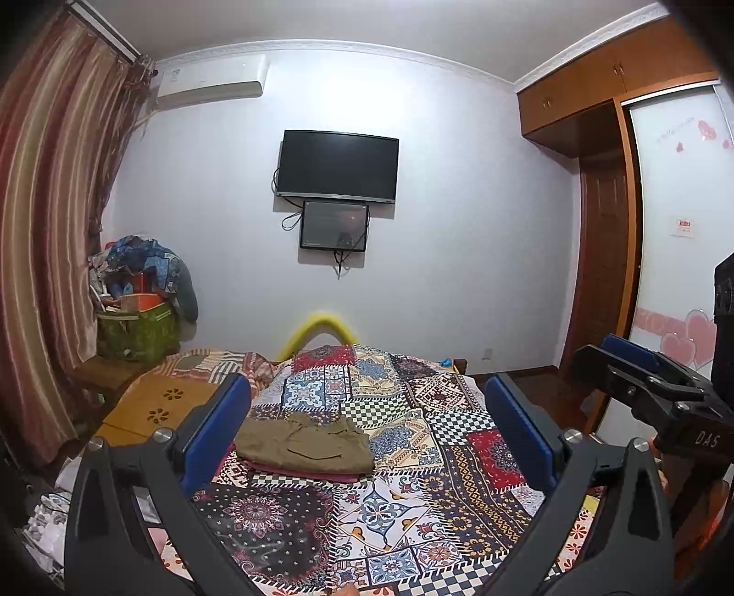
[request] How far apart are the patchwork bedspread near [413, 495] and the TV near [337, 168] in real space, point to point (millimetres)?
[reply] I'd say 1644mm.
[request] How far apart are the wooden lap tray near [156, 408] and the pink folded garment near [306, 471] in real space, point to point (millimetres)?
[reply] I'd say 543mm.
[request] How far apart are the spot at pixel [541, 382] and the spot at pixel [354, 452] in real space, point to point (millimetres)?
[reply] I'd say 2216mm.
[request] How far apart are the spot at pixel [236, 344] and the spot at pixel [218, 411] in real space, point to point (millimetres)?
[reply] I'd say 1843mm.
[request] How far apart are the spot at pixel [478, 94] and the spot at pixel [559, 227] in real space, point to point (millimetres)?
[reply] I'd say 1311mm.
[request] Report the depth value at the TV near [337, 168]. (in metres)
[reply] Around 1.57m.
